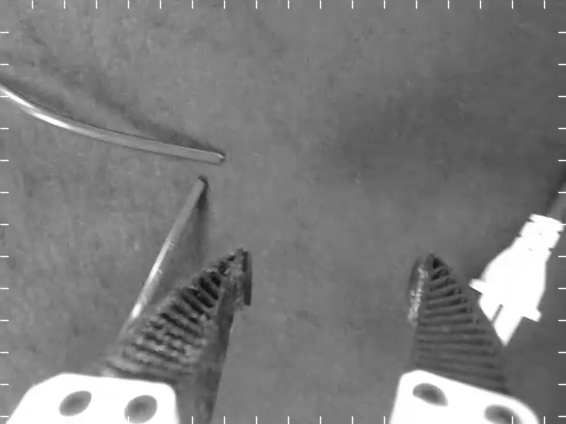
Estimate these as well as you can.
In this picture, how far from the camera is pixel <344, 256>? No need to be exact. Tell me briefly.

Depth: 171 mm.

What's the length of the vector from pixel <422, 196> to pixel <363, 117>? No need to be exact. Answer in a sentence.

That's roughly 40 mm.

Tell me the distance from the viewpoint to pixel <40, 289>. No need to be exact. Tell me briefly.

Depth: 184 mm.

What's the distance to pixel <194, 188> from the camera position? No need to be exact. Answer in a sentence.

It's about 168 mm away.

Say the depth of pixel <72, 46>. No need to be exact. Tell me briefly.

Around 159 mm.

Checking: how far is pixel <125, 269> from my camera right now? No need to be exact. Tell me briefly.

178 mm or so.

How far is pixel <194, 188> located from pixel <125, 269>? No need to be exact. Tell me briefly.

Roughly 49 mm.

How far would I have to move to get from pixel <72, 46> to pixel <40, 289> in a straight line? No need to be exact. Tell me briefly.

About 107 mm.

